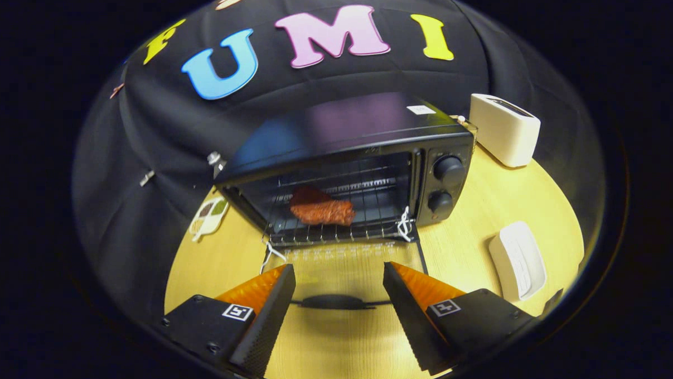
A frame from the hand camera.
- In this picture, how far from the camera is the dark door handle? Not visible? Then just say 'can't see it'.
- 22.2 centimetres
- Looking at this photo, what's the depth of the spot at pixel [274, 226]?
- 30.5 centimetres
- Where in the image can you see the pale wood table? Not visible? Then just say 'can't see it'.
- [476, 225]
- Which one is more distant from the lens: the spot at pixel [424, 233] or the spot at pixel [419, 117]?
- the spot at pixel [424, 233]
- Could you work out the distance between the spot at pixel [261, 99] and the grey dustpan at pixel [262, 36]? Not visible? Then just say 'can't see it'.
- can't see it
